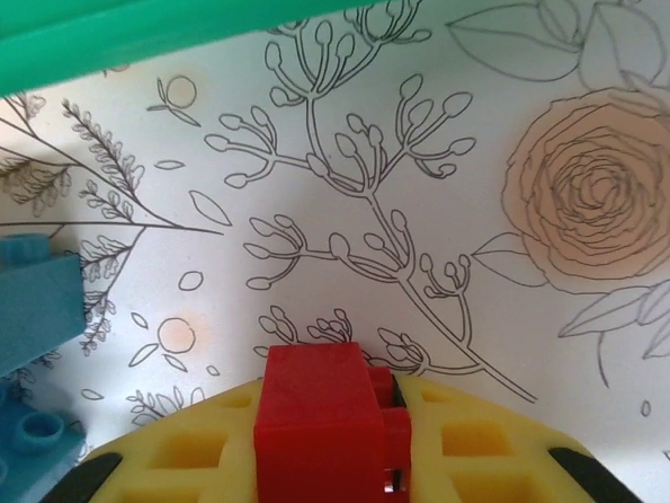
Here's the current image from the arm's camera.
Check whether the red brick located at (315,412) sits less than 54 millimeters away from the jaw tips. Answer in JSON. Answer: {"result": true}
